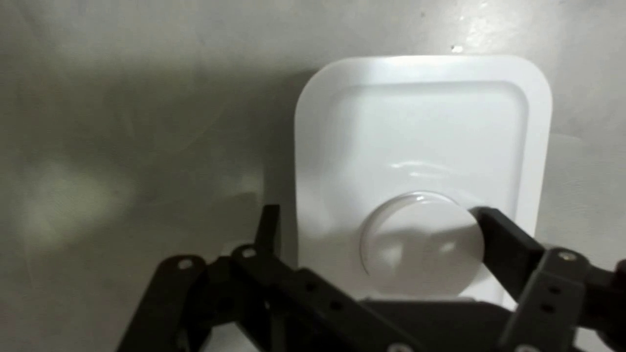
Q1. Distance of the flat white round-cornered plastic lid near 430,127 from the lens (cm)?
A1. It's roughly 14 centimeters from the lens.

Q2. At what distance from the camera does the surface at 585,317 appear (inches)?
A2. 5 inches from the camera.

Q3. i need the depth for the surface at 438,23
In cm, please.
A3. I'd estimate 17 centimeters.

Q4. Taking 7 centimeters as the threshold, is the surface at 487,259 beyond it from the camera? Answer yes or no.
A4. Yes

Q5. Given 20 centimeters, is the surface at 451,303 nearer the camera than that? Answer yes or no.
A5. Yes

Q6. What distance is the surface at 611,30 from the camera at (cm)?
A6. It's roughly 17 centimeters from the lens.

